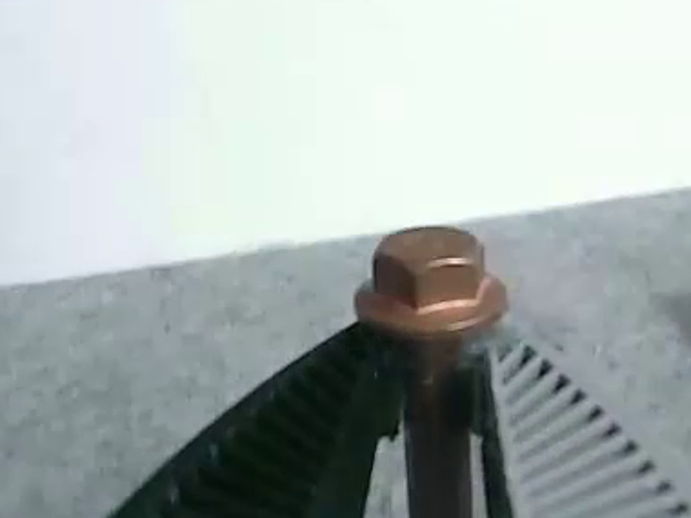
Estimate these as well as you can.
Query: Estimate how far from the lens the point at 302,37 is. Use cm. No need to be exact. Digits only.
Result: 41
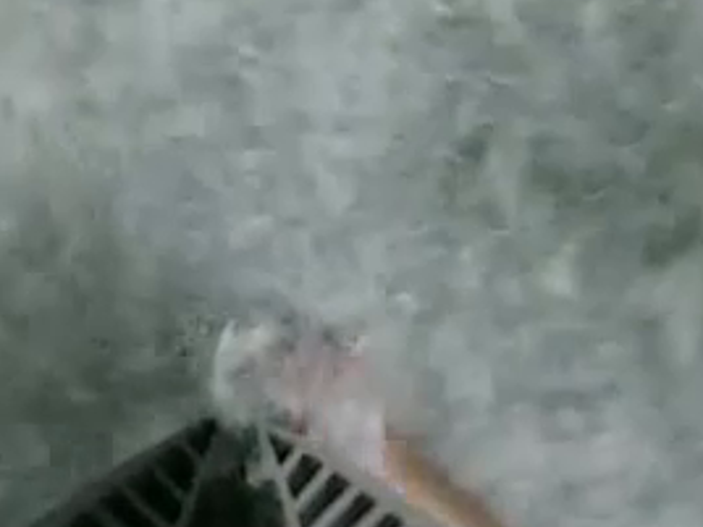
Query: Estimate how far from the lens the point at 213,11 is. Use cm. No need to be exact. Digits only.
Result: 15
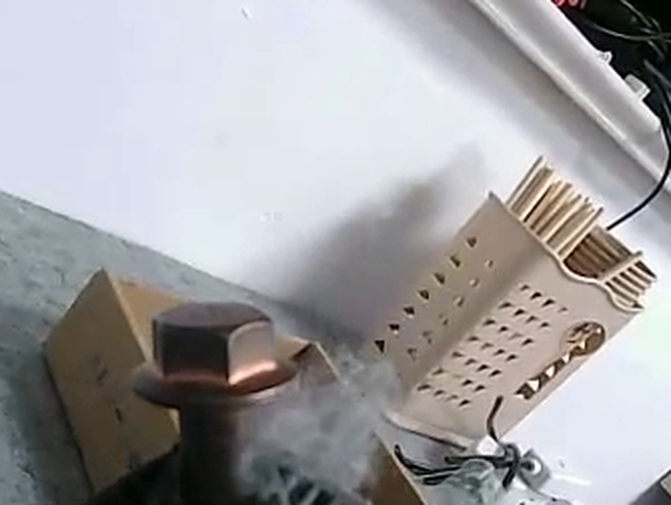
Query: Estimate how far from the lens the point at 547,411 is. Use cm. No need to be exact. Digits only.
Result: 86
